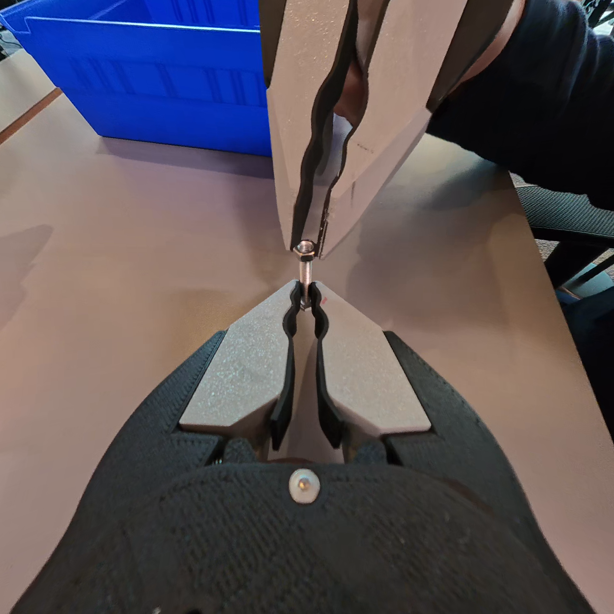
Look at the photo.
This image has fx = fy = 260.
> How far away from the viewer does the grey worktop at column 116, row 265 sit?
around 8.6 in
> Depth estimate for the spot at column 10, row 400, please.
around 6.6 in
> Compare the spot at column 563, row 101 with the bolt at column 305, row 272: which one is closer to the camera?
the bolt at column 305, row 272
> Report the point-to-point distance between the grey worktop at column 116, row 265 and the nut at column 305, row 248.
around 7.5 in
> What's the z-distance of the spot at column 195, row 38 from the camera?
around 7.9 in
